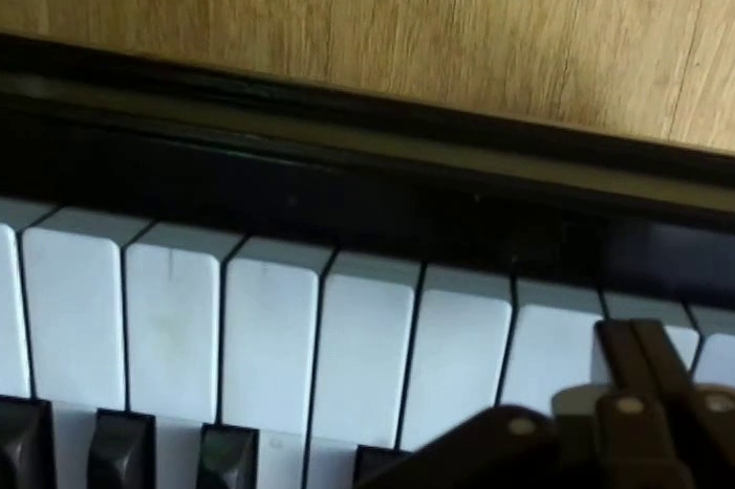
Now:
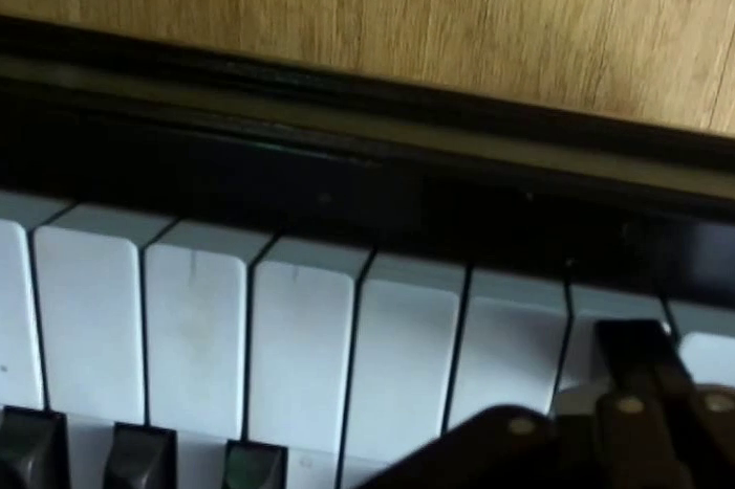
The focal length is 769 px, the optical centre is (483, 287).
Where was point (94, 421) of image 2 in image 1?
[78, 408]
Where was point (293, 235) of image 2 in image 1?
[262, 235]
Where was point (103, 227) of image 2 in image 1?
[86, 229]
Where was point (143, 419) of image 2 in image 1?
[123, 405]
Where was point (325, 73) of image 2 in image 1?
[292, 85]
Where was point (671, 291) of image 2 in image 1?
[607, 284]
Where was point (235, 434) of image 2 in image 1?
[210, 418]
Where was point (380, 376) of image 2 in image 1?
[343, 363]
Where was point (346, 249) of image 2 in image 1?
[311, 248]
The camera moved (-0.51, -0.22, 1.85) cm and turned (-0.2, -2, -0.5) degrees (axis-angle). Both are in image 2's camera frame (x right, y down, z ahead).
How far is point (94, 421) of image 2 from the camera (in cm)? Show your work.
Match in image 1: (78, 408)
Lens distortion: small
Corrected for the turn = (78, 408) rotated by (0.2, 2, 0.5) degrees = (111, 400)
Disparity in y = 400 - 421 = -21 px
Pixels from centre = 400 - 287 = 113 px
Depth = (focal length * move down - pixels from centre * move ahead) / disparity = (769 * (-0.22) - 113 * 1.85) / (-21) = (-169.18 - 209.05) / (-21) = -378.23 / (-21) = 18.0 cm
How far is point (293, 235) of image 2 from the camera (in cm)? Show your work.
Match in image 1: (262, 235)
Lens distortion: small
Corrected for the turn = (262, 235) rotated by (0.2, 2, 0.5) degrees = (291, 231)
Disparity in y = 231 - 235 = -4 px, too small to triangulate
Estimated depth: about 17.8 cm
